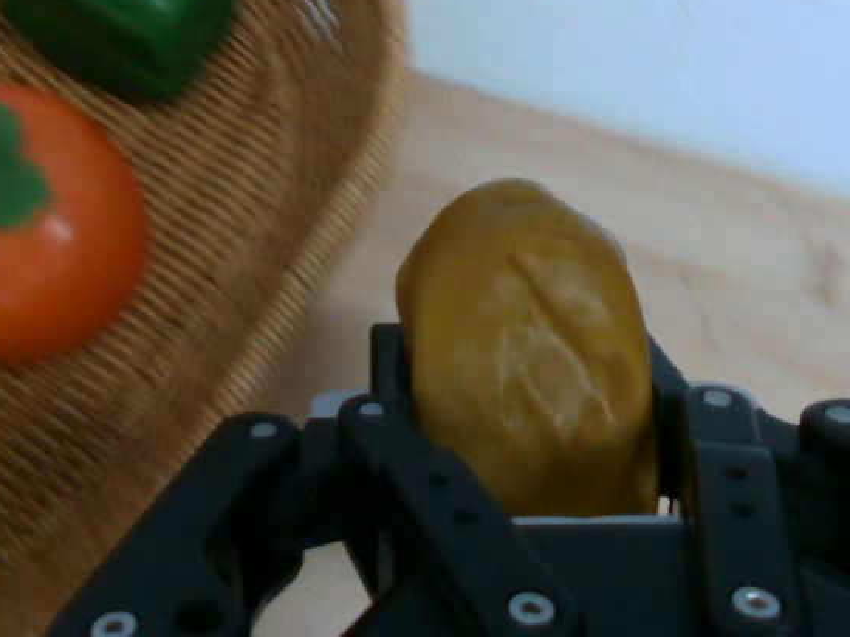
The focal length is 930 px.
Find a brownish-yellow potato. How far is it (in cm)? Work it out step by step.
Pixel: (530, 346)
Edges: (408, 359), (647, 340)
Size in pixels = sqrt((647 - 408)^2 + (359 - 340)^2) = 240 px
Real size: about 4.0 cm
Distance from the camera = focal length * real size / size in pixels = 930 * 4.0 / 240 = 15.5 cm
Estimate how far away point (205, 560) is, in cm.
11.0
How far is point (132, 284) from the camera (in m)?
0.328
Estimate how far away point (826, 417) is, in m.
0.142
